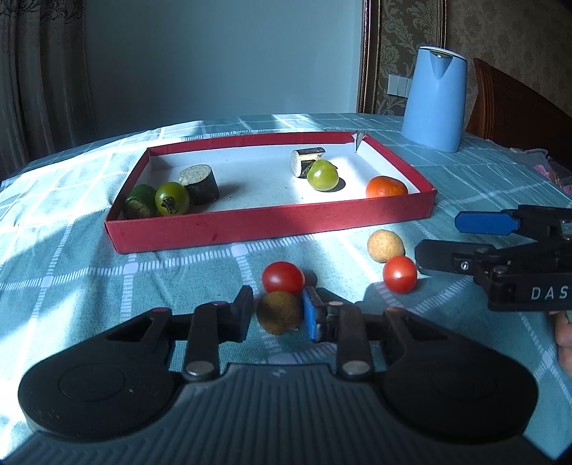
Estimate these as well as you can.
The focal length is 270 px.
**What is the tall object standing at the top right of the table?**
It is a blue jug or pitcher.

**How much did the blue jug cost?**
Can't tell from a photo.

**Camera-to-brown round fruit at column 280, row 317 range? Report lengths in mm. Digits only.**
138

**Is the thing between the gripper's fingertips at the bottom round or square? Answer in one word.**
Round

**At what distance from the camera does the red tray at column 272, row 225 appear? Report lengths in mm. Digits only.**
213

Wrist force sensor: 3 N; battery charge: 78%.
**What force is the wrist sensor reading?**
It reads 3 N.

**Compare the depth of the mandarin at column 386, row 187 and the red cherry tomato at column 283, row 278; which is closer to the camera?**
red cherry tomato

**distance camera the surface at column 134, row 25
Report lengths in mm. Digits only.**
770

